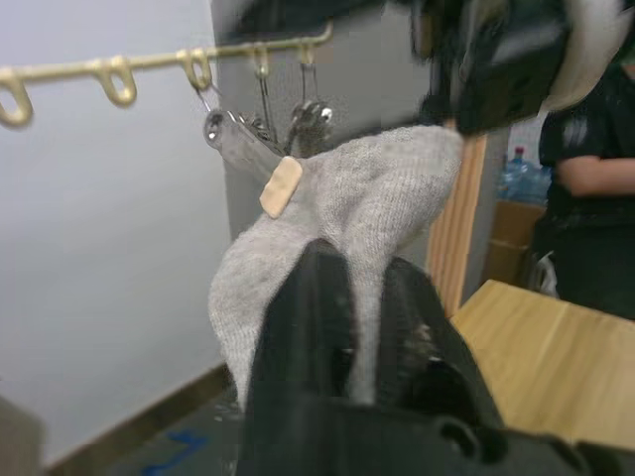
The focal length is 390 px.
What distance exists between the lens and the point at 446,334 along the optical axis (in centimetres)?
7.0

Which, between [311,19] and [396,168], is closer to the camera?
[396,168]

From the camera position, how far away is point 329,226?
0.105 meters

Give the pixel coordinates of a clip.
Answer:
(238,139)

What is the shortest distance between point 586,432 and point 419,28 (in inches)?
13.08

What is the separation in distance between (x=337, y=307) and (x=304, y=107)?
112 millimetres

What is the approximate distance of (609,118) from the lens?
820mm

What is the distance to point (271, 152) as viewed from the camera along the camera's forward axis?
0.493 ft

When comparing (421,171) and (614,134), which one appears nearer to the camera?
(421,171)

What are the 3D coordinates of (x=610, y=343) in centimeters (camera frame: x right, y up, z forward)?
(30.2, -11.0, 38.7)

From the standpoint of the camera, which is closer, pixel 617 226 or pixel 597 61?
pixel 597 61

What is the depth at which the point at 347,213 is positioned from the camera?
101 mm

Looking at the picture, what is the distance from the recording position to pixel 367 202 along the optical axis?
95mm

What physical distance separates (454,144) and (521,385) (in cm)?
34.1

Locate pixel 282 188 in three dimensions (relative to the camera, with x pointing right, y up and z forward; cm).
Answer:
(-1.2, 1.7, 14.0)

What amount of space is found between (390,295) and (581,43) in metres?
0.110

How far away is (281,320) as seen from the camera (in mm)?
71

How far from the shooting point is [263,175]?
0.499ft
